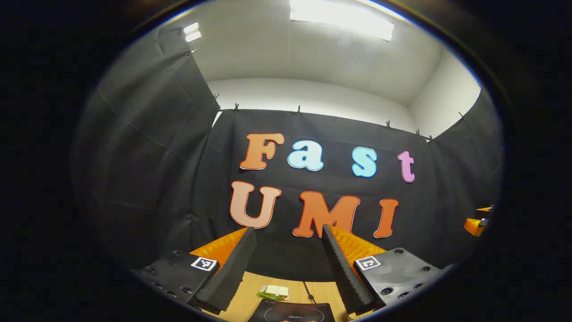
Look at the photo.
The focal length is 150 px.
Looking at pixel column 287, row 254 and pixel column 361, row 96, the one further back is pixel column 361, row 96.
Out of pixel column 390, row 142 and pixel column 312, row 251, closest to the camera is pixel column 312, row 251.
Measured from the camera, the farther of pixel column 211, row 105 and pixel column 352, row 156 is pixel column 211, row 105.
Pixel column 257, row 126 has a depth from the camera of 102.8 centimeters.
Pixel column 352, row 156 lies at a distance from pixel column 312, row 251 of about 69.4 centimeters.
Measured point to point, pixel column 257, row 126 and pixel column 287, row 254 are 99.3 centimeters apart.
As the crow flies, pixel column 211, row 105 to pixel column 390, row 142 is 148.0 centimeters.
